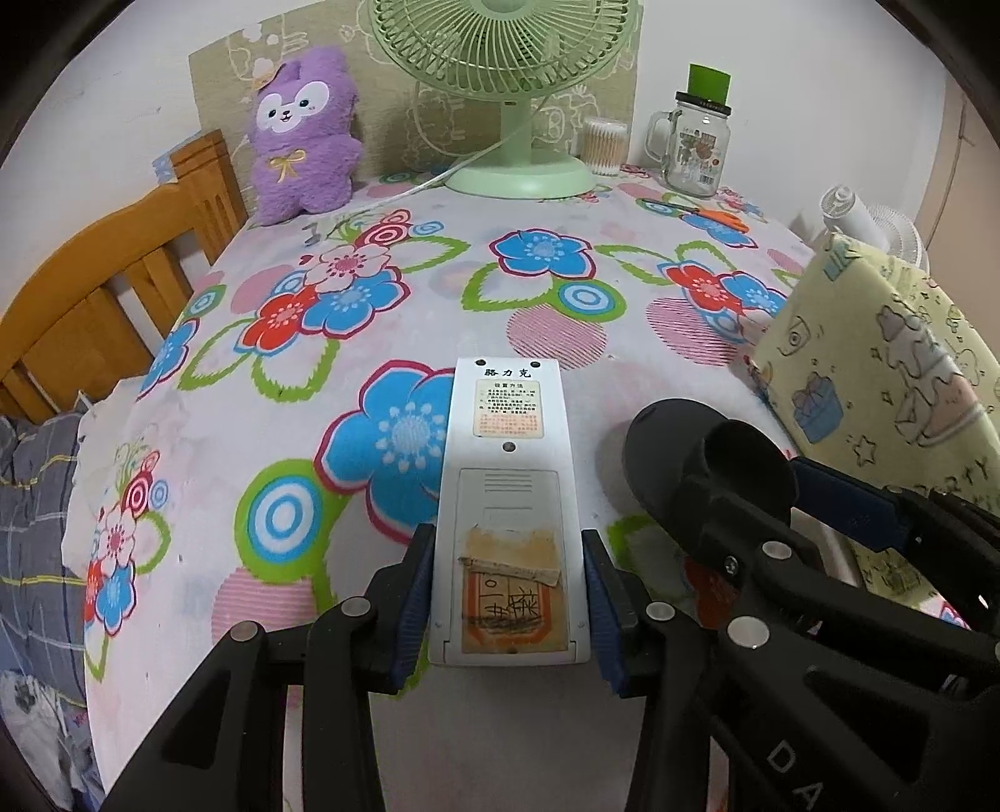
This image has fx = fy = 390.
Question: is the white remote control near 510,500 thinner than 5.6 cm across
Answer: yep

Question: Length of the straight line joining the white remote control near 510,500 and the purple plush near 304,138? Report lengths in cm. Round it.
Answer: 42 cm

Question: what is distance of the white remote control near 510,500 to the camera
Report lengths in cm. Round it.
Answer: 12 cm

